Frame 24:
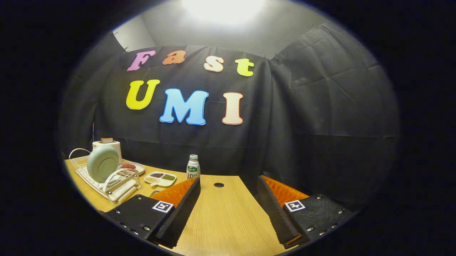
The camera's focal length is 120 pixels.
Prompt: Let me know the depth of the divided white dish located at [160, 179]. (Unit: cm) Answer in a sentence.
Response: The divided white dish located at [160, 179] appears at a camera distance of 47.1 cm.

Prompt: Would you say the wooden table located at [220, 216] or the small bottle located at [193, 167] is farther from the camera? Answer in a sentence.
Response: As for the wooden table located at [220, 216] and the small bottle located at [193, 167], the farther away is the small bottle.

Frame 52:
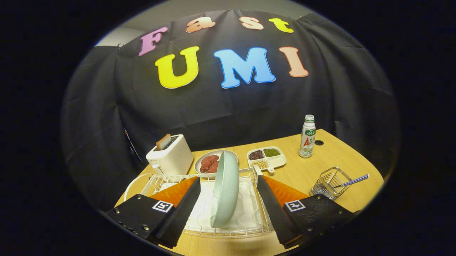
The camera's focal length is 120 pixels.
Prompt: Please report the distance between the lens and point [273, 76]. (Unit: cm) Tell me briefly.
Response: The distance between the lens and point [273, 76] is 62.9 cm.

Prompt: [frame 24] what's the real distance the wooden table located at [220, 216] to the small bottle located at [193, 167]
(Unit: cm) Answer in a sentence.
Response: The 3D distance between the wooden table located at [220, 216] and the small bottle located at [193, 167] comes to 25.8 cm.

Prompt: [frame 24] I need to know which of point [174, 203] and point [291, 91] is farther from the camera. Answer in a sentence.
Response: Of point [174, 203] and point [291, 91], the one sitting further away is point [291, 91].

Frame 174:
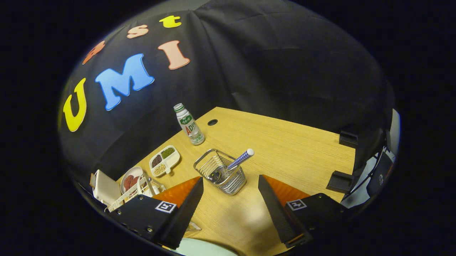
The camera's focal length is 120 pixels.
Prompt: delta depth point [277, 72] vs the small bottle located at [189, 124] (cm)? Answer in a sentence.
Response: In this image, point [277, 72] is behind the small bottle located at [189, 124] by roughly 19.9 cm.

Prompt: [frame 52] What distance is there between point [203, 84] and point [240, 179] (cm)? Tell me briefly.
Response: The estimated distance from point [240, 179] to point [203, 84] is 60.7 cm.

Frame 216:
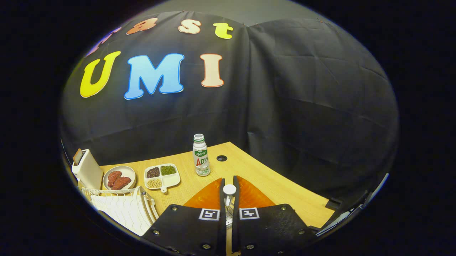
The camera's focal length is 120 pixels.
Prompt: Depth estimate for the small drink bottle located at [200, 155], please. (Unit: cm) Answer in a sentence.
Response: From the look of it, the small drink bottle located at [200, 155] is 39.0 cm from the camera.

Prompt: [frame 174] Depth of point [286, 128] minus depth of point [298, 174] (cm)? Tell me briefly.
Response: The extra depth of point [286, 128] over point [298, 174] is 16.1 cm.

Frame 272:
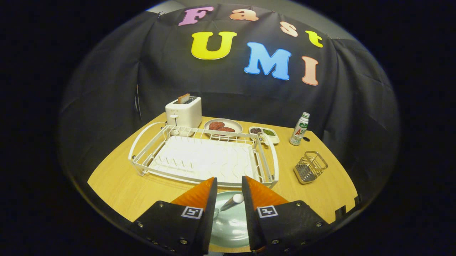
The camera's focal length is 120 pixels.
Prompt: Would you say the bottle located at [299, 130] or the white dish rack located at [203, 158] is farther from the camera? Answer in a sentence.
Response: Comparing the white dish rack located at [203, 158] and the bottle located at [299, 130], the more distant object is the bottle.

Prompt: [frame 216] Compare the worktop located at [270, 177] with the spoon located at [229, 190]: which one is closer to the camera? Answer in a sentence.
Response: Between the spoon located at [229, 190] and the worktop located at [270, 177], the nearer to the camera turns out to be the spoon.

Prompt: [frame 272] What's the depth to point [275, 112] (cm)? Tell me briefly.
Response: Point [275, 112] sits 84.0 cm from the camera.

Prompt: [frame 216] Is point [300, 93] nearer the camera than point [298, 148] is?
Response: yes

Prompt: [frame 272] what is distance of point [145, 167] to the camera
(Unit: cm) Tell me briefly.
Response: The camera sees point [145, 167] at a depth of 25.2 cm.

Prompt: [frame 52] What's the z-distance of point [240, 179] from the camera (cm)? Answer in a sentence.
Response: Seen from the camera, point [240, 179] lies at a depth of 37.0 cm.

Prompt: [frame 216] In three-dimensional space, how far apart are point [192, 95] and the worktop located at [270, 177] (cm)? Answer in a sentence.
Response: The distance separating point [192, 95] and the worktop located at [270, 177] is roughly 67.5 cm.

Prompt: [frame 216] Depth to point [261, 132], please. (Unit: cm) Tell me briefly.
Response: The camera depth at point [261, 132] is 88.7 cm.

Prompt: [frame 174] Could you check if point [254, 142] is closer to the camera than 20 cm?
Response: no

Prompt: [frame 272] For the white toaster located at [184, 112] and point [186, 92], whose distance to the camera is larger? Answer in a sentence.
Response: Depth comparison of the white toaster located at [184, 112] and point [186, 92]: the farther is point [186, 92].

